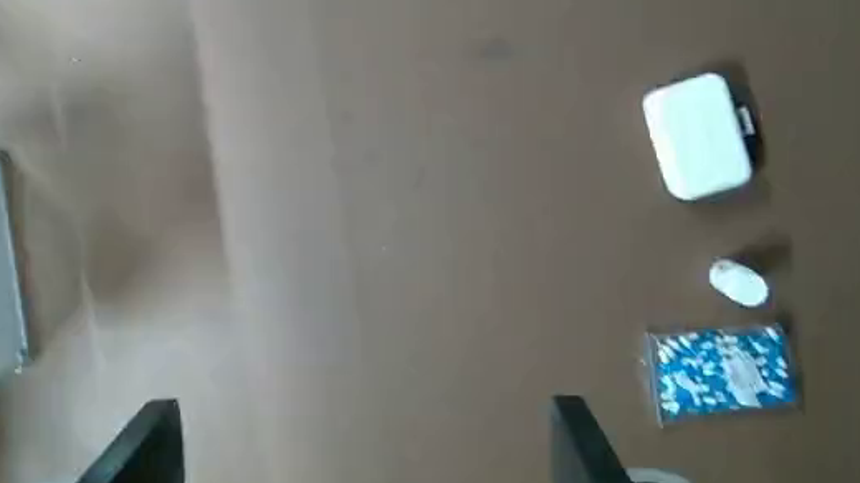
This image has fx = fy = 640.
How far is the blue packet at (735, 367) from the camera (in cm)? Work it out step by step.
True size ≈ 13.4 cm
Opposite edges: (652, 379), (790, 360)
Size in pixels = √((790 - 652)² + (379 - 360)²) = 139 px
Depth = focal length · true size / size in pixels = 640 · 13.4 / 139 = 61.7 cm
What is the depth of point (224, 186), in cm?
67.2
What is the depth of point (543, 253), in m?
0.648
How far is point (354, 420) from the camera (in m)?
0.677
